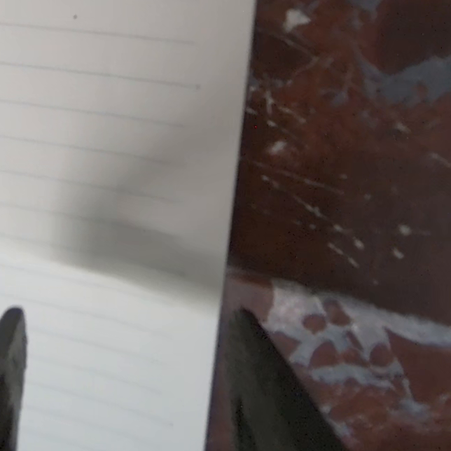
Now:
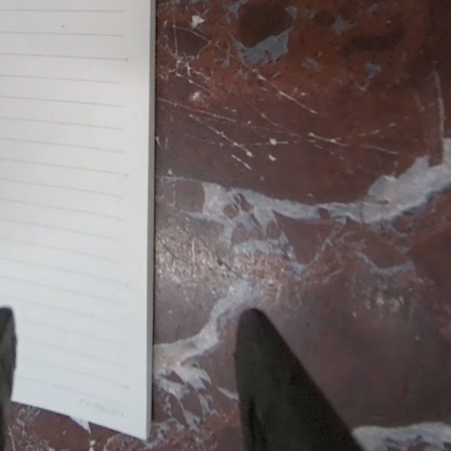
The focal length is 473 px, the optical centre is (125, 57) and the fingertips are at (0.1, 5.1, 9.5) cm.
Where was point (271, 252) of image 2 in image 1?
[372, 383]
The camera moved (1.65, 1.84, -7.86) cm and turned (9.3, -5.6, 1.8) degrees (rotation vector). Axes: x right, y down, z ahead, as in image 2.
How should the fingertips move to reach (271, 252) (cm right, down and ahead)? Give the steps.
In image 1: (372, 383)
Lens distortion: small
Without the rotation = (372, 383) rotated by (-9.3, 5.6, -1.8) degrees = (491, 529)
Parallax in y = 529 - 252 = 277 px
Pixels from centre = 529 - 57 = 472 px
Depth = (focal length × move down - pixels from centre × move ahead) / parallax = (473 × 1.84 - 472 × (-7.86)) / 277 = (870.32 - (-3709.92)) / 277 = 4580.24 / 277 = 16.5 cm
Right of the camera ≈ 5.1 cm
Down from the camera ≈ 6.4 cm
Offset = (right, down, depth) - fingertips = (5.1, 6.4, 16.5) - (0.1, 5.1, 9.5) = (5.0, 1.3, 7.0) cm
Is that point where the fingertips would close? no
